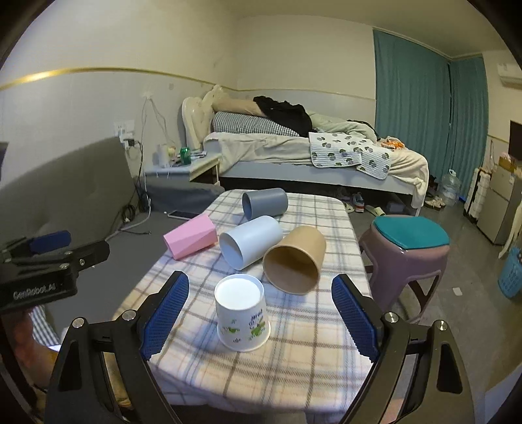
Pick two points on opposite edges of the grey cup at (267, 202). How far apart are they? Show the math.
Actual span: about 11.7 cm
Edge pixels: (242, 207), (287, 199)
Apparent span = sqrt((287 - 242)^2 + (207 - 199)^2) = 46 px
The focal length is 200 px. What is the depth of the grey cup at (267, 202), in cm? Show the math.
Depth = focal length * actual span / apparent span = 200 * 11.7 / 46 = 50.9 cm
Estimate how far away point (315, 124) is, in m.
1.786
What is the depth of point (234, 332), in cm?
19.5
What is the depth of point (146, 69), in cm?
91.8
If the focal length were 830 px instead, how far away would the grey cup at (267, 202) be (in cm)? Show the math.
Depth = focal length * actual span / apparent span = 830 * 11.7 / 46 = 211.1 cm
